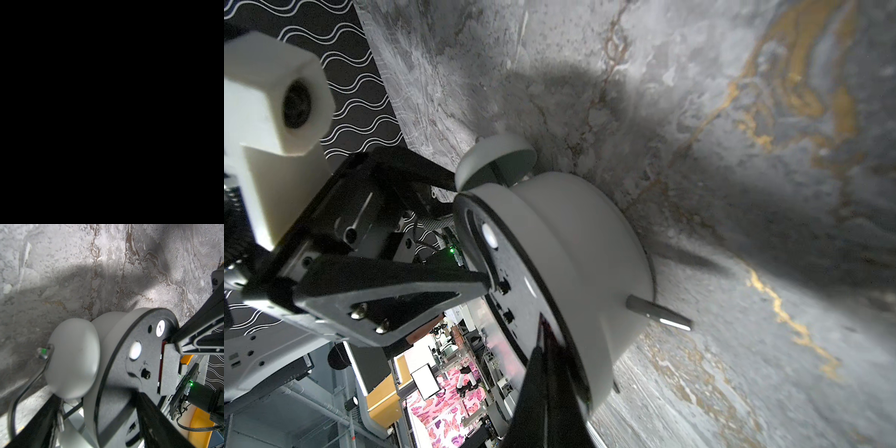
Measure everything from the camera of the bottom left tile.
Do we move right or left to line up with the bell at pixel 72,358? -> Left.
